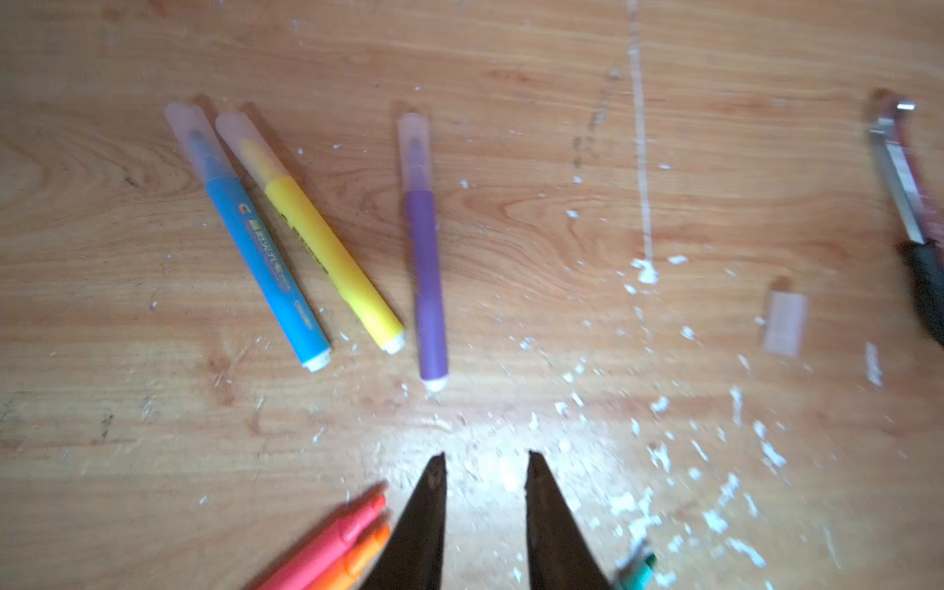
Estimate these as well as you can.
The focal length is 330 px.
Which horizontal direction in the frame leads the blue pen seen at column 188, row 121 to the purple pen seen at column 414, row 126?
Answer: right
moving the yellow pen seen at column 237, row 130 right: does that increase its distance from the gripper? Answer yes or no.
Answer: no
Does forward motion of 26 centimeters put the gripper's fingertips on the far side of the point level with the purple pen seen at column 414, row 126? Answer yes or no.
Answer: yes
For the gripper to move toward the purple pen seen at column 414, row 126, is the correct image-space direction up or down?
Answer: up
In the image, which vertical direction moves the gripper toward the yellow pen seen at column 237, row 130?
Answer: up
